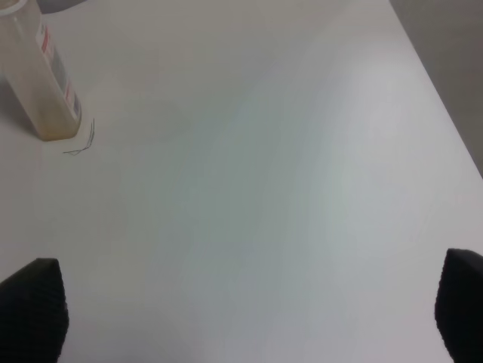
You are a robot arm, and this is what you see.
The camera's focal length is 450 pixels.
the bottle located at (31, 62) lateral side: Left.
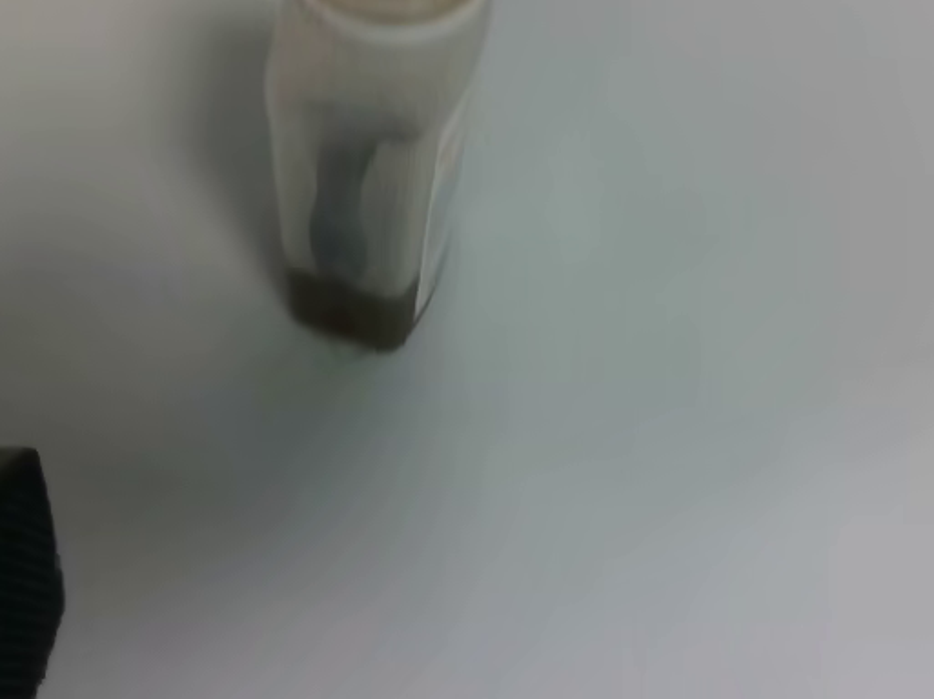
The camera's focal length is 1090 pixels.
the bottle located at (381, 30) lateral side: Left.
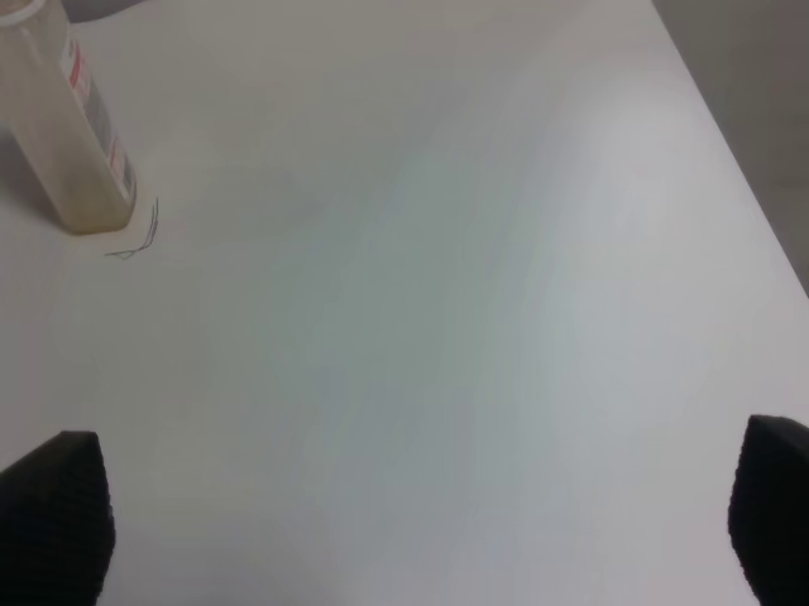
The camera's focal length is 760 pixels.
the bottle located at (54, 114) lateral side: Left.
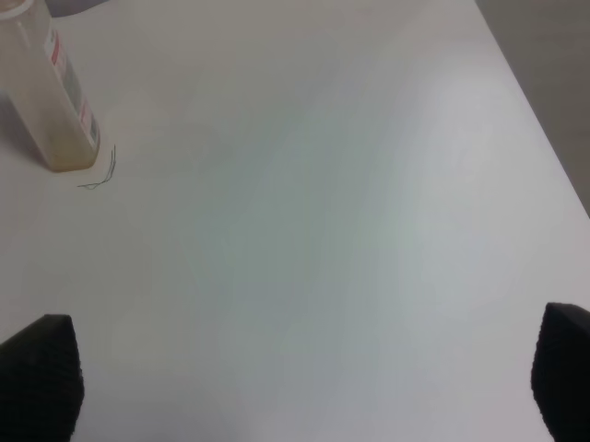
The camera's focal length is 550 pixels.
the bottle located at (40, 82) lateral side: Left.
